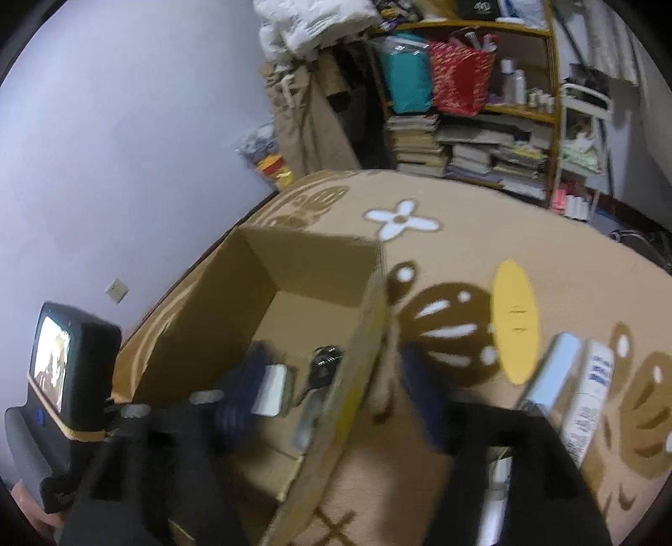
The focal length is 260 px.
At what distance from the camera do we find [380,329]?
229mm

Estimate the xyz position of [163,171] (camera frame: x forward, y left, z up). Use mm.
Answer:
(869, 737, 462)

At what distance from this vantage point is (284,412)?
225 millimetres

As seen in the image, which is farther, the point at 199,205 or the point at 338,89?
the point at 199,205

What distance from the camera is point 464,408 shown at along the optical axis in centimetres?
6.6

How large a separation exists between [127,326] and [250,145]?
3.399 feet

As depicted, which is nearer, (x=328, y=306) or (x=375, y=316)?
(x=375, y=316)

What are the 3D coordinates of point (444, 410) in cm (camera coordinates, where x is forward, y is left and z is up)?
(6.7, -3.4, -4.0)

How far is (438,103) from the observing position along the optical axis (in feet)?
2.227

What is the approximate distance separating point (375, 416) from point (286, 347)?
11.9 centimetres

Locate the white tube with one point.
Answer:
[588, 395]

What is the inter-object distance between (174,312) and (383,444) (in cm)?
39.1

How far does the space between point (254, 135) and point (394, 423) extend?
1232 millimetres

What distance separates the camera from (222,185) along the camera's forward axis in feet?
3.625

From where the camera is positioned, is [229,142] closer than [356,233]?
No

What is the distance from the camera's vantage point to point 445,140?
0.837 m

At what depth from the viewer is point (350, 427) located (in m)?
0.207

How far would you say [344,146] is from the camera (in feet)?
3.316
